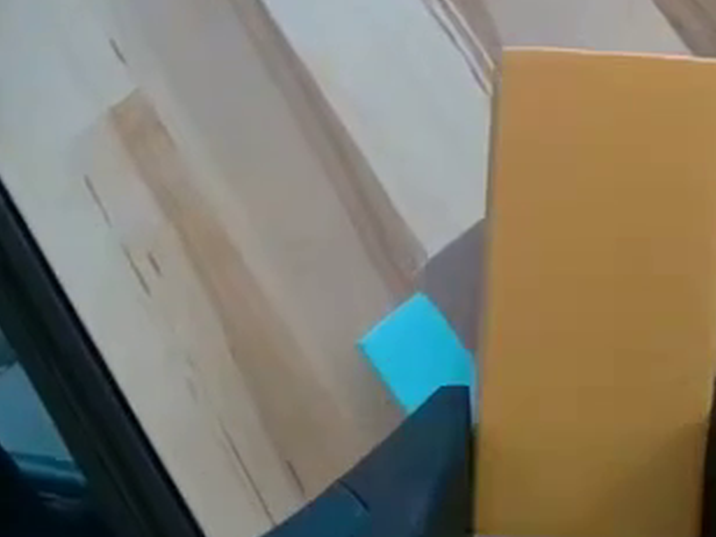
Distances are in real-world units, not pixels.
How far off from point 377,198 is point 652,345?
0.131 meters

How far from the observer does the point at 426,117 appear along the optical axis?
0.209 metres

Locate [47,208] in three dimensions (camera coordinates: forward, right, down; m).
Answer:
(0.244, -0.088, -0.018)

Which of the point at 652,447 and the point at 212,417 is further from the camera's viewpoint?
the point at 212,417

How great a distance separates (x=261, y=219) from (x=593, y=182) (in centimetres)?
14.5

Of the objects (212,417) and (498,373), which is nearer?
(498,373)

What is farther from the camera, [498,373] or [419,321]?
[419,321]

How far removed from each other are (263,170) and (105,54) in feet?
0.201

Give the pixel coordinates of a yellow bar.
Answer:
(607, 296)

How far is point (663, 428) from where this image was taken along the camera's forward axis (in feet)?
0.285

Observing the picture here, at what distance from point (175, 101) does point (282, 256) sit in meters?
0.056

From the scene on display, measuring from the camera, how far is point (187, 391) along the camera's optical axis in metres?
0.226

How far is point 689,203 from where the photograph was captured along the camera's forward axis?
8.5 cm

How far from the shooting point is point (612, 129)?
8.7cm

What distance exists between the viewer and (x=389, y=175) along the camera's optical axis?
0.692 feet

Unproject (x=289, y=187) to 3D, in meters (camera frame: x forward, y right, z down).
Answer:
(0.220, -0.018, -0.023)

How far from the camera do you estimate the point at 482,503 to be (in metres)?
0.093

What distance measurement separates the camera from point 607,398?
0.088m
